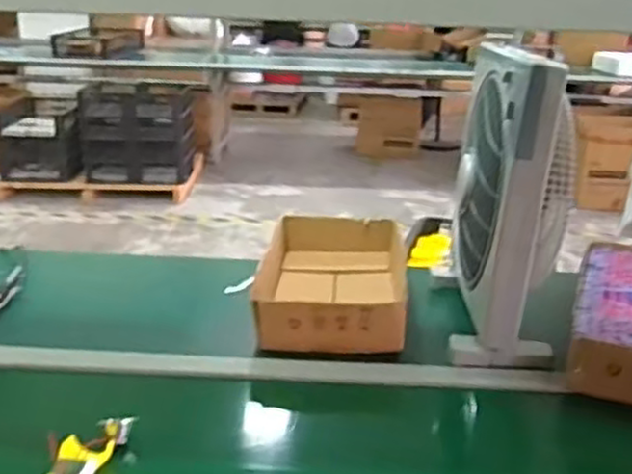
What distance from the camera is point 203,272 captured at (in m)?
1.270

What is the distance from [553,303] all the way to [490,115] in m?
0.279

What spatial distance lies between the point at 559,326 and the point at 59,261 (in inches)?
34.20

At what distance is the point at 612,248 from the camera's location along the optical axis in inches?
47.94

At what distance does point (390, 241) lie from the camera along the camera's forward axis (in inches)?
52.89

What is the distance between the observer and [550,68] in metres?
0.840

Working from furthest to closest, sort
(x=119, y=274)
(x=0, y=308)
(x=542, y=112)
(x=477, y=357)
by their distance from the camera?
(x=119, y=274)
(x=0, y=308)
(x=477, y=357)
(x=542, y=112)

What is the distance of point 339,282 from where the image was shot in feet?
4.134

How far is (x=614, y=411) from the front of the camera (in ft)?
3.096

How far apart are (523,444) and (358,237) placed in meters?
0.509

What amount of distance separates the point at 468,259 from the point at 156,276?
21.63 inches

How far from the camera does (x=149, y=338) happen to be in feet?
3.755

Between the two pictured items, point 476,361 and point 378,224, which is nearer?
point 476,361

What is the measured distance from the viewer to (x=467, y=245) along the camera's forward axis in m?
1.050

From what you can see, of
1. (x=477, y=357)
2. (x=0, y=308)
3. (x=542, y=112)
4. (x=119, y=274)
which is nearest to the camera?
(x=542, y=112)

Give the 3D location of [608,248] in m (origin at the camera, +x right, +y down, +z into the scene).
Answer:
(0.507, 0.019, 1.231)

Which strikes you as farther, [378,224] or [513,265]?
[378,224]

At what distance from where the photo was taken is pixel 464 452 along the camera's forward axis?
1.062 meters

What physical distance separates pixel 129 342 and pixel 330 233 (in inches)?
17.12

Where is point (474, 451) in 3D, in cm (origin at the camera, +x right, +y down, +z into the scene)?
(23.3, 31.5, 104.8)

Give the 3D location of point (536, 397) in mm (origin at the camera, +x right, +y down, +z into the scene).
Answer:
(311, 226, 1003)

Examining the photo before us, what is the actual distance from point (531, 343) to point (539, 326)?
28 millimetres

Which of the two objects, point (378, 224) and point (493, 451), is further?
point (378, 224)
